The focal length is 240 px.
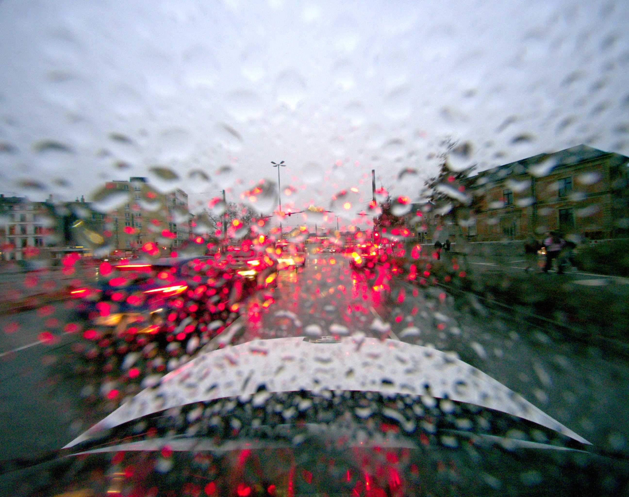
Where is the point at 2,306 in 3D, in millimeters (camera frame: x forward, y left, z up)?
(6260, 8410, -1566)

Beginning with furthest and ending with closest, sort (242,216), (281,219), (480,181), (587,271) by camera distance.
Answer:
(281,219) > (242,216) > (480,181) > (587,271)

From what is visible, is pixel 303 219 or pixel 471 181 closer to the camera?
pixel 471 181

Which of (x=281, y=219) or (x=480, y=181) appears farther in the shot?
(x=281, y=219)

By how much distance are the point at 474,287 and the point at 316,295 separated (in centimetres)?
485

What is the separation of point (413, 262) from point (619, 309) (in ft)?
27.7

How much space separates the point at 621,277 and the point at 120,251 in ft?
298

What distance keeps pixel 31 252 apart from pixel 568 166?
103 m

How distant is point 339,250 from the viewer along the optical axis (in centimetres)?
1763

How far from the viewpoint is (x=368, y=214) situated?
28.7 m

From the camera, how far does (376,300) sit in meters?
28.3

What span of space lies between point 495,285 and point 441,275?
382cm

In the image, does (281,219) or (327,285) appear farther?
(281,219)

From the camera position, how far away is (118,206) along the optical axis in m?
68.8

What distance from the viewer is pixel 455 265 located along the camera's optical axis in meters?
8.83

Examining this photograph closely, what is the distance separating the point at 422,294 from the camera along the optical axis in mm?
7413

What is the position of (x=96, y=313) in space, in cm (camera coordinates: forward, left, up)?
(340, 321, -95)

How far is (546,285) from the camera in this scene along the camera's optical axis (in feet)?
19.2

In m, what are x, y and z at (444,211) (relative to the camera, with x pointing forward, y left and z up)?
(8.90, -4.74, 1.35)

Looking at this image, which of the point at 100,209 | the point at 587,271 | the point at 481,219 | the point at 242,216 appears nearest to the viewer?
the point at 587,271

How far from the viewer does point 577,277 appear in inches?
160

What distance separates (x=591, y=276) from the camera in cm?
398

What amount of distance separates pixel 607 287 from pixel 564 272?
616mm
